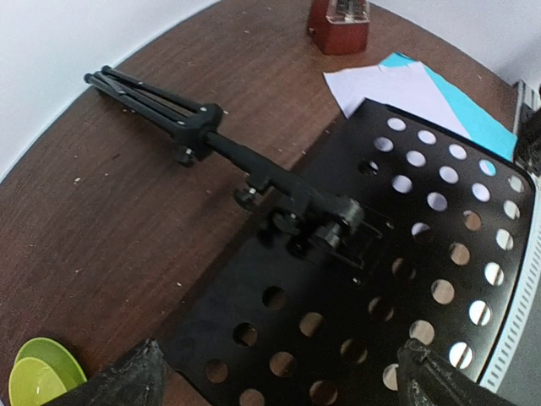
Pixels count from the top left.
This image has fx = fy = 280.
Can you tell if the spot at pixel (378, 63) is more than 100 cm away from the camera? Write 1 for yes and 0 for no.
Answer: 0
Depth reading at the spot at pixel (397, 99), in cm? Leave out the unit.
Answer: 41.9
Tell me the distance from the viewpoint to the spot at pixel (481, 77). Give it in cm. Leave out the unit.
Answer: 47.0
What's the depth to the spot at pixel (336, 85), in cm? Leave out the unit.
Answer: 42.9
How far does the camera sit from the spot at pixel (266, 303), in cm? Leave out the unit.
Answer: 25.2
How far away does the spot at pixel (353, 262) sit from the point where this was shot, in cm? Leave out the unit.
Answer: 25.1
What is the depth value of the spot at pixel (358, 205), in cm? Leave out the unit.
Answer: 22.6
